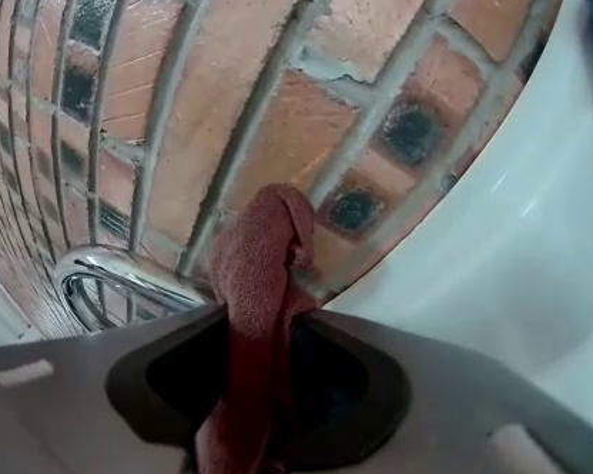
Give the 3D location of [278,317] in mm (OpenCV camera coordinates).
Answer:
(-7, 36, 94)

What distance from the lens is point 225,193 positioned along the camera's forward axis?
0.149 metres

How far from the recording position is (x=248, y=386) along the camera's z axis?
3.49 inches

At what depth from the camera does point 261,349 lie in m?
0.090

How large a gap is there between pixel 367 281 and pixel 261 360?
0.400 feet

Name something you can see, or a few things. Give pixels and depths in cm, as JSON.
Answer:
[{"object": "cloth", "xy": [258, 281], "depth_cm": 9.4}, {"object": "faucet", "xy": [114, 279], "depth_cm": 10.0}]

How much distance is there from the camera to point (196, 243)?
0.597 feet

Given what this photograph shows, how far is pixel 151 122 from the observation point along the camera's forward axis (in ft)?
0.383

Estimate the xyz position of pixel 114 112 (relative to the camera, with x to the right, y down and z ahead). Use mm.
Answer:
(-137, -91, 111)

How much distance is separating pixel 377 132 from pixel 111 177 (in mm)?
216

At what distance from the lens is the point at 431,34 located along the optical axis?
7.9 cm

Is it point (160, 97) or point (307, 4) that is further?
point (160, 97)

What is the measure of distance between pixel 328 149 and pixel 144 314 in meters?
0.358

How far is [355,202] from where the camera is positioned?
146 millimetres

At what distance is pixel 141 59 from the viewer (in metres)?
0.090

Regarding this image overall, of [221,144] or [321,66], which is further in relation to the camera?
[221,144]

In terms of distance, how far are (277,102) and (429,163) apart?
0.342ft
